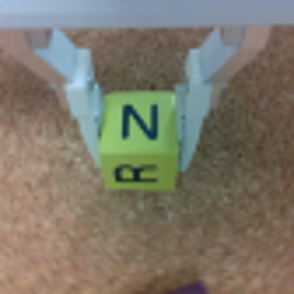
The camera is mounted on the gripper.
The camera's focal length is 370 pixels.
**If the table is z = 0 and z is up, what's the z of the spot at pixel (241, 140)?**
Approximately 0.0 cm.

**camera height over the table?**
Approximately 18.6 cm.

